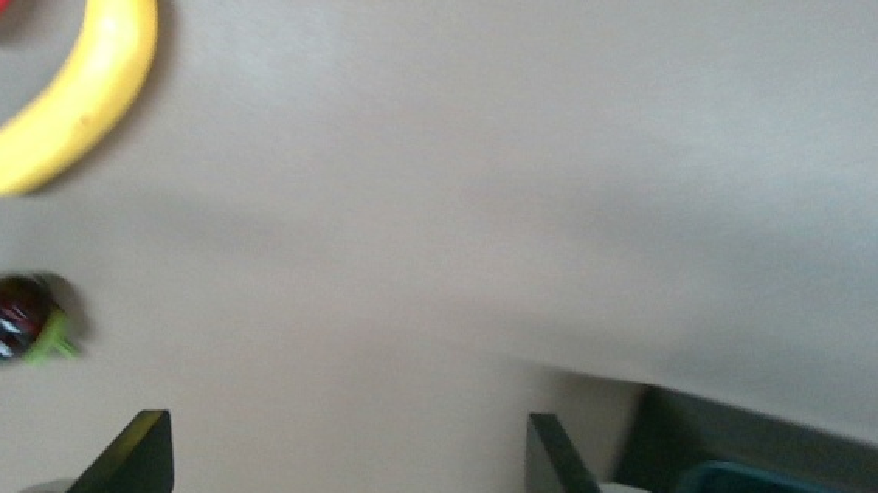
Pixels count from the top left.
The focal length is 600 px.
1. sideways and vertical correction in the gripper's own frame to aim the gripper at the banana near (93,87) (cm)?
16.3 centimetres to the left / 12.2 centimetres up
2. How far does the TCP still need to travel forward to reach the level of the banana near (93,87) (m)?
0.201 metres
